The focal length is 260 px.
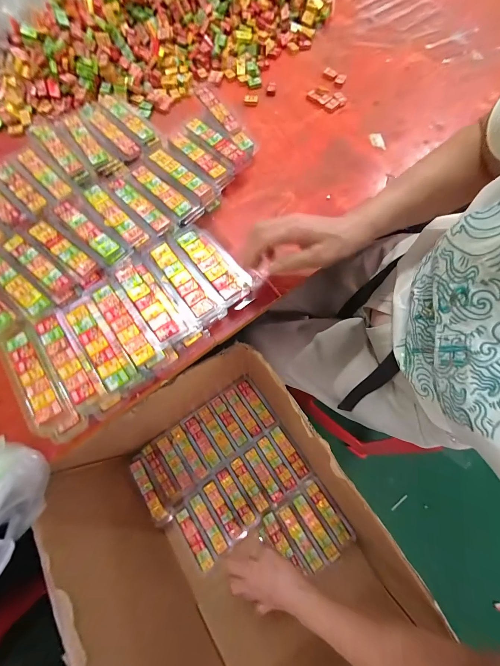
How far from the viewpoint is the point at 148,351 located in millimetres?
321

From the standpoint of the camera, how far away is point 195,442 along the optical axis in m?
0.622

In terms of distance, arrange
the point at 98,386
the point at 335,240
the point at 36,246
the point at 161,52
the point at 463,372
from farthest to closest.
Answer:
the point at 161,52
the point at 36,246
the point at 98,386
the point at 335,240
the point at 463,372

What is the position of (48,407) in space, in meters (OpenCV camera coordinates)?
(-0.229, 0.085, 0.301)

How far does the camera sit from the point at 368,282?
484 mm

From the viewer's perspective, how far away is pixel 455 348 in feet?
0.776

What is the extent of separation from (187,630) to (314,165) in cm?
91.1

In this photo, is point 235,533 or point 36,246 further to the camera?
point 235,533

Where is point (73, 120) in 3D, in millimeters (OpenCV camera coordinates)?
(-291, -350, 435)

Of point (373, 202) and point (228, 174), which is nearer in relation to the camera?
point (373, 202)

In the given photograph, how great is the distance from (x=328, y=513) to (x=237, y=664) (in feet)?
1.091

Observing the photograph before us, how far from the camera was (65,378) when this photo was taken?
313 mm

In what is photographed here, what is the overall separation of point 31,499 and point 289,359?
40.5 centimetres

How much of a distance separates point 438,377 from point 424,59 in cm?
68.8

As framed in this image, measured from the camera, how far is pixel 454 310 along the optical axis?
0.239m

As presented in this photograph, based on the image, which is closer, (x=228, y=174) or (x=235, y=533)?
(x=228, y=174)

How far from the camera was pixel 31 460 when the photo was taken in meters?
0.300

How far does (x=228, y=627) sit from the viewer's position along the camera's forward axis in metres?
0.578

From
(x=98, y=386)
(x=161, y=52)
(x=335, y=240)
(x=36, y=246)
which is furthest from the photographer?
(x=161, y=52)

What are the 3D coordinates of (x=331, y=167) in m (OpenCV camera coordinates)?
(0.141, -0.288, 0.460)

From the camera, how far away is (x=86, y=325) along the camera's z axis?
33.2cm

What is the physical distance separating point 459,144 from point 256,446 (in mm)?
608

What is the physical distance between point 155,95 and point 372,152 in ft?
1.364
